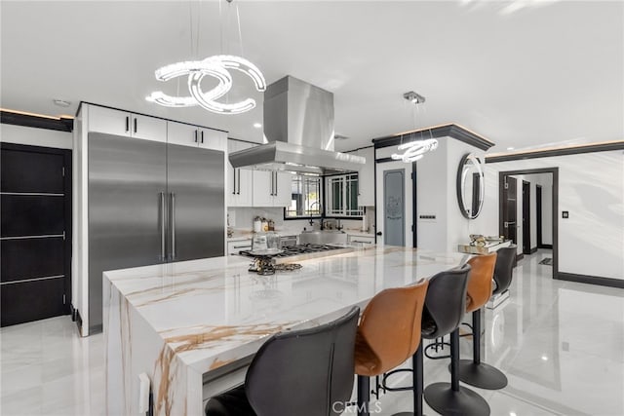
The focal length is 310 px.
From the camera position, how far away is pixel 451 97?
3199 mm

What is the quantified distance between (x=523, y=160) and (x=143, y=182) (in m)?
6.80

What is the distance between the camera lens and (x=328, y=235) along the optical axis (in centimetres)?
531

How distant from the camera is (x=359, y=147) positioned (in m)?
5.44

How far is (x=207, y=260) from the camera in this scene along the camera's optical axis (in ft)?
8.05

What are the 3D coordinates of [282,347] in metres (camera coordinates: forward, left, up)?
(0.92, 0.09, -0.41)

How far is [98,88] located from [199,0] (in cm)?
178

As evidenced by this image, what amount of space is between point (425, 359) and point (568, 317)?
2.38 metres

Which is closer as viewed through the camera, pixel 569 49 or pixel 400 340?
pixel 400 340

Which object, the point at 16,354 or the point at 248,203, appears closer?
the point at 16,354

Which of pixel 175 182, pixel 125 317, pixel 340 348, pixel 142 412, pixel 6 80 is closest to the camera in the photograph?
pixel 340 348

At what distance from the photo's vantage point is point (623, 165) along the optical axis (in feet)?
16.9

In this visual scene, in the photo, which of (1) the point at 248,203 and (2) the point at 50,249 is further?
(1) the point at 248,203

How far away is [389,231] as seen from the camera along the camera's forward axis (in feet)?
16.2

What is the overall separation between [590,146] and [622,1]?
4.83 m

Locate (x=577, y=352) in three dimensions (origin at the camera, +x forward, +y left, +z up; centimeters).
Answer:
(291, -247, -134)

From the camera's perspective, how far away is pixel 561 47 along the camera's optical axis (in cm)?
220

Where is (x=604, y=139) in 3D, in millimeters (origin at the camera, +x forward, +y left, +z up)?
(5043, -4703, 1099)

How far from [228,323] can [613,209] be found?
6.78 meters

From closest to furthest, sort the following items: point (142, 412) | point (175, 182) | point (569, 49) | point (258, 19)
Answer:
point (142, 412) < point (258, 19) < point (569, 49) < point (175, 182)

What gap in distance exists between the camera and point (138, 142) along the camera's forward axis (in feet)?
11.7

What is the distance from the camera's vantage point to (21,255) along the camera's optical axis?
3.71 meters

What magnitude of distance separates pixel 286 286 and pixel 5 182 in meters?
3.95
